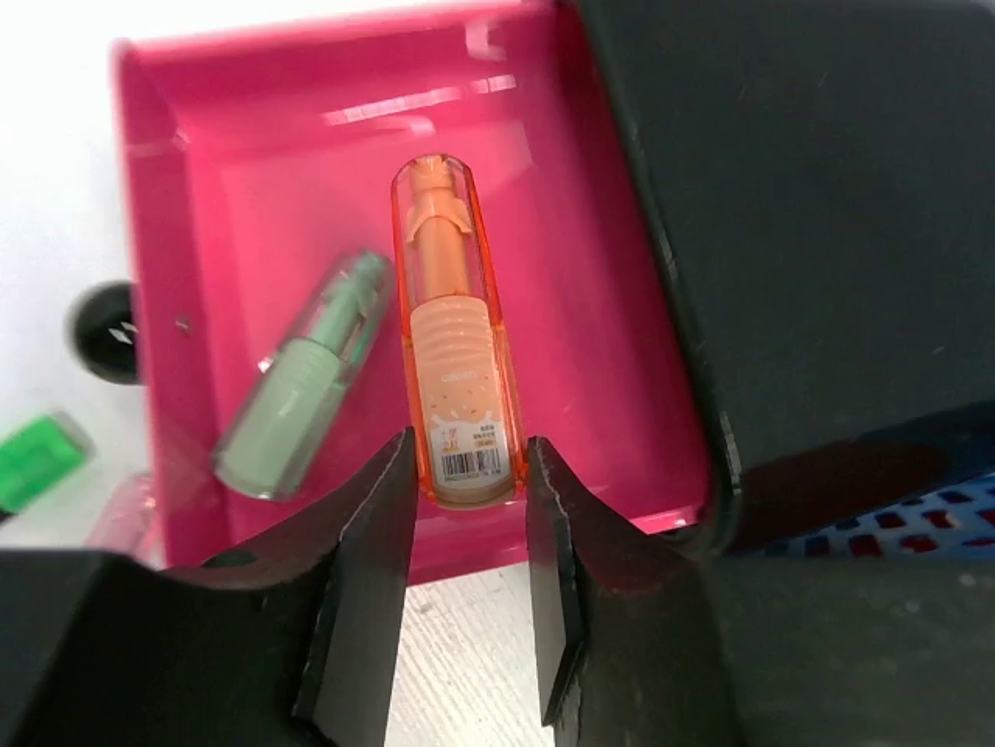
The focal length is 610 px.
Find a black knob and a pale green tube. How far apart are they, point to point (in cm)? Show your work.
Black knob: at (106, 330), depth ≈ 16.4 cm
Pale green tube: at (303, 382), depth ≈ 17.9 cm
Gap in the image plane ≈ 5.2 cm
Depth gap = 17.9 − 16.4 = 1.5 cm
Distance = √(gap in the image plane² + depth gap²) = √(5.2² + 1.5²) = 5.4 cm
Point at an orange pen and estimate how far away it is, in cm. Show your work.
Position in the image: (454, 327)
Edge pixels: (432, 156), (477, 508)
Size in pixels = √((477 − 432)² + (508 − 156)²) = 355 px
Physical size ≈ 8.4 cm
Distance = focal length × physical size / size in pixels = 610 × 8.4 / 355 = 14.4 cm
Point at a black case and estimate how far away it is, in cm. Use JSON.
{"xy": [778, 234], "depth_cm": 17.0}
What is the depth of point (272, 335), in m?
0.188
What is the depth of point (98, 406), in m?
0.267
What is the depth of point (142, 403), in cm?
27.3
